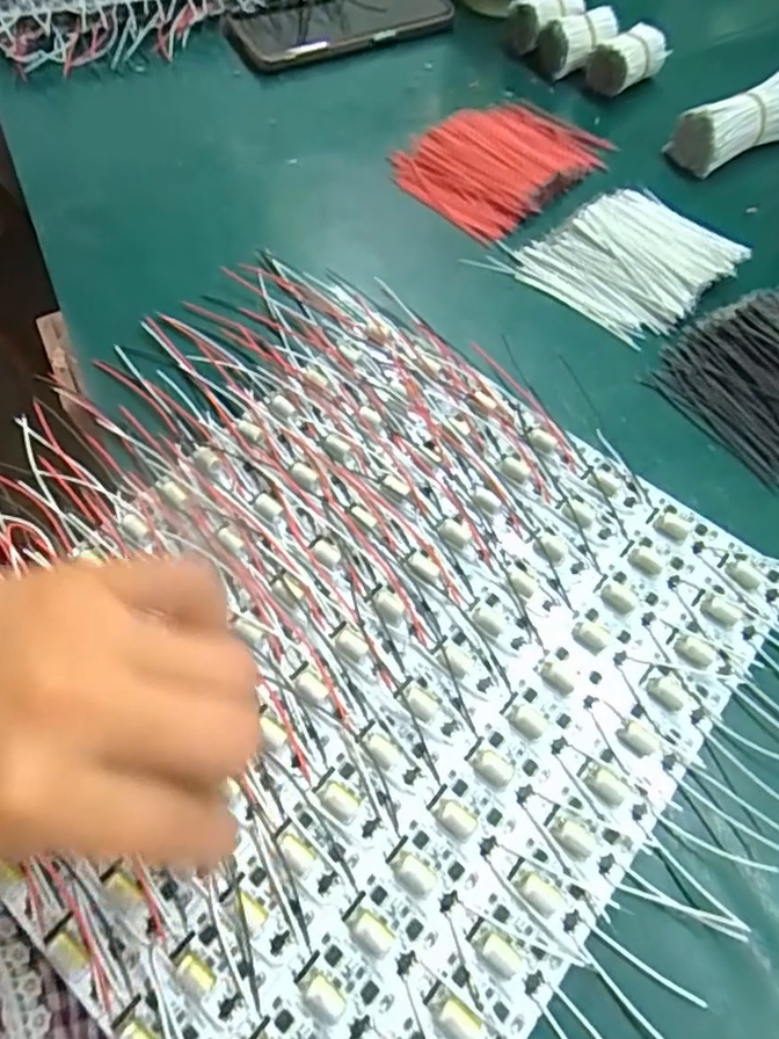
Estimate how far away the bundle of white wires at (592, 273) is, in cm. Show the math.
Opposite edges: (466, 262), (751, 251)
Physical size: about 16.1 cm
Size in pixels = sqrt((751 - 466)^2 + (262 - 251)^2) = 285 px
Focal length: about 670 px
Distance = focal length * physical size / size in pixels = 670 * 16.1 / 285 = 37.8 cm
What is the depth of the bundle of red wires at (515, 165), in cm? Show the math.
Opposite edges: (390, 165), (613, 148)
Physical size: about 14.2 cm
Size in pixels = sqrt((613 - 390)^2 + (165 - 148)^2) = 224 px
Distance = focal length * physical size / size in pixels = 670 * 14.2 / 224 = 42.5 cm
